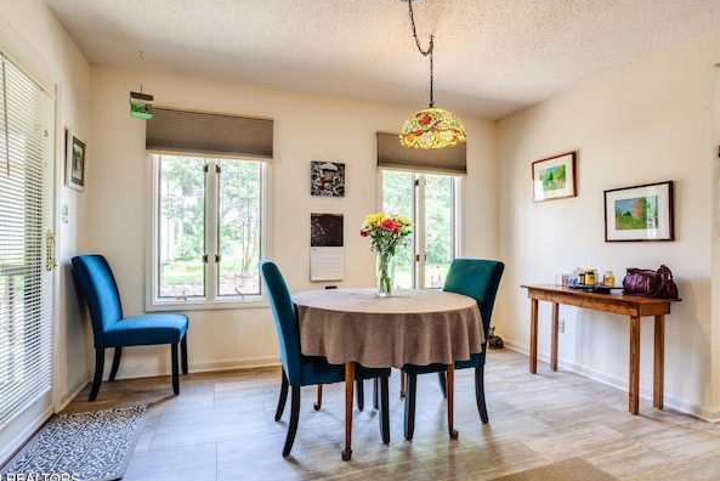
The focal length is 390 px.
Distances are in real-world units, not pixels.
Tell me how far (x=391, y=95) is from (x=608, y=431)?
3.22 m

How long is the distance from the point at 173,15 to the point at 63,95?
94 cm

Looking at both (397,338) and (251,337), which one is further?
(251,337)

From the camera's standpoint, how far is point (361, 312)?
2.02 m

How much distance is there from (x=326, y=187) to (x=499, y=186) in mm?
2112

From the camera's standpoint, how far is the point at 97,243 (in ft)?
10.6

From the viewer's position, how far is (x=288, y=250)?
3709mm

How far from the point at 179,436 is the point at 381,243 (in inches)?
66.3

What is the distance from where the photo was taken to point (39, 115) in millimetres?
2314

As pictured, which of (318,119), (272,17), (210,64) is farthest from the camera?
(318,119)

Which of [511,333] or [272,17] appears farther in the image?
[511,333]

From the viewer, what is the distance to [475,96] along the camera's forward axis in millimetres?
3861

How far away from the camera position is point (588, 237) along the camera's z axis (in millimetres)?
3477

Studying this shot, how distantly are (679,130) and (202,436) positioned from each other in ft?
12.4

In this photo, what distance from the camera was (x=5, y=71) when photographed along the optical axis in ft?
6.33

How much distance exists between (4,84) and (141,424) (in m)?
2.02

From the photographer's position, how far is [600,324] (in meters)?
3.34

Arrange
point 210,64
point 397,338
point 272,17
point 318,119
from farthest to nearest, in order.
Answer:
1. point 318,119
2. point 210,64
3. point 272,17
4. point 397,338

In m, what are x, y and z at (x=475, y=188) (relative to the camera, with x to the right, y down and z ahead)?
(1.33, -0.60, 4.49)

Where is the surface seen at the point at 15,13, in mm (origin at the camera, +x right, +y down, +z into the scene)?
(-1812, -1189, 2043)

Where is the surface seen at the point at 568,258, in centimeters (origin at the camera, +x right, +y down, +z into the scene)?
(198, 17, 368)

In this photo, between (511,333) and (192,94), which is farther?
(511,333)

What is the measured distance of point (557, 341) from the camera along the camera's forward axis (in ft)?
12.0
